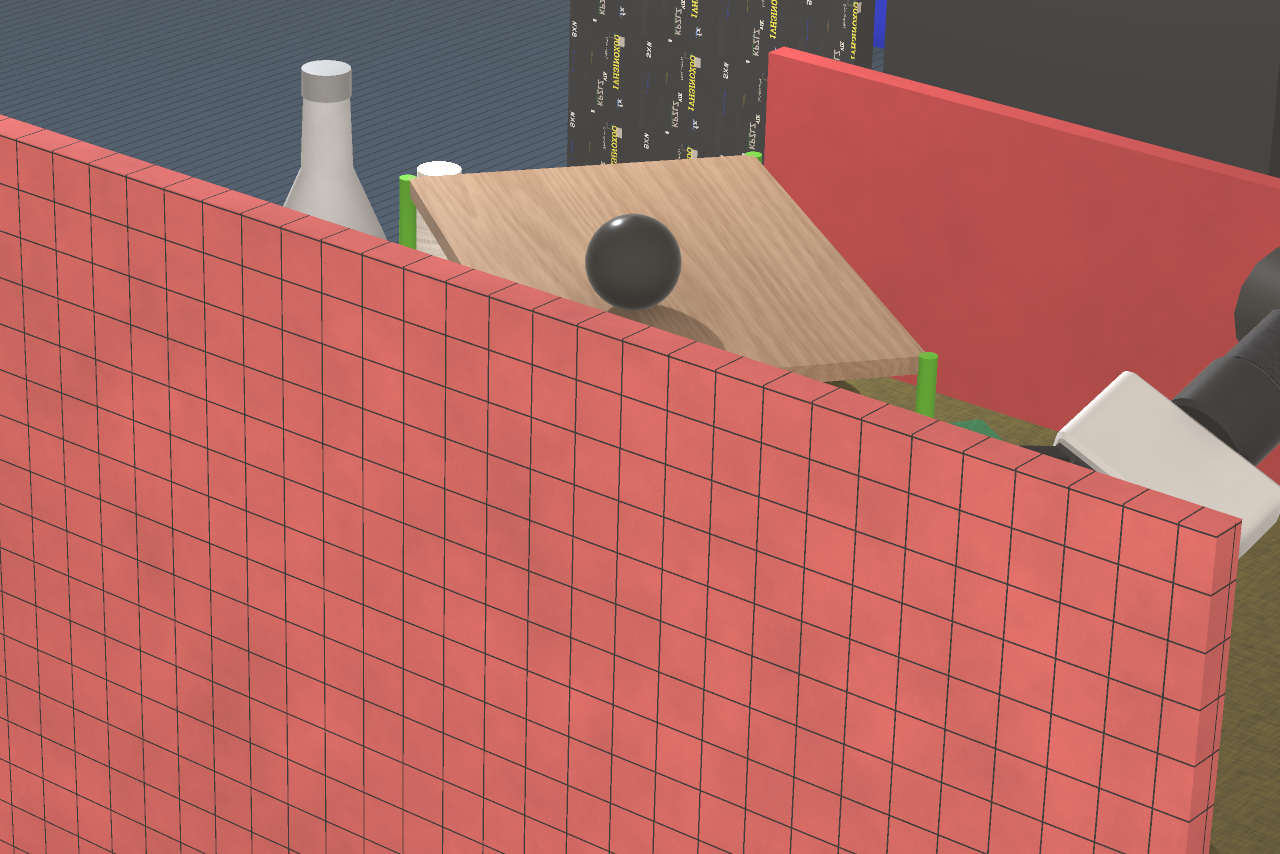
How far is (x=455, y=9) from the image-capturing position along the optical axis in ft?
19.764

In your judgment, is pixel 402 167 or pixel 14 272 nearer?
pixel 14 272

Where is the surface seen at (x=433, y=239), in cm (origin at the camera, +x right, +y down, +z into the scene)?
(-14.0, -12.7, 257.3)

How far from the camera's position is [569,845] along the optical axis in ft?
5.962

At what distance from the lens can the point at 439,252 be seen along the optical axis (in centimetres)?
257.5

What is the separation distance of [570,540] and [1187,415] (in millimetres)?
440

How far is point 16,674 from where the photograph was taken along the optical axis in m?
2.051

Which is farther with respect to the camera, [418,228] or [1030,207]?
[1030,207]

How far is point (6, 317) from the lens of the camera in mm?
1964

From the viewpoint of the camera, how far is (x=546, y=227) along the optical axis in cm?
235.5

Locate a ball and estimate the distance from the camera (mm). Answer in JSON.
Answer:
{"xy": [633, 262], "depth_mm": 2198}

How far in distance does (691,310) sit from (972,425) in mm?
339

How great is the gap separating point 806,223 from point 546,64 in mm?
3445

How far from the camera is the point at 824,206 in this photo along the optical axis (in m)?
2.950

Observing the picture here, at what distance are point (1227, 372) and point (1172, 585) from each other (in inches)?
20.69

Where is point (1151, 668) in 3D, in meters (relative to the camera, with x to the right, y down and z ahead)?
(0.211, 0.100, 1.564)

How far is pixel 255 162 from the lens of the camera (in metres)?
5.349

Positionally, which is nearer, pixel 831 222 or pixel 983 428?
pixel 983 428
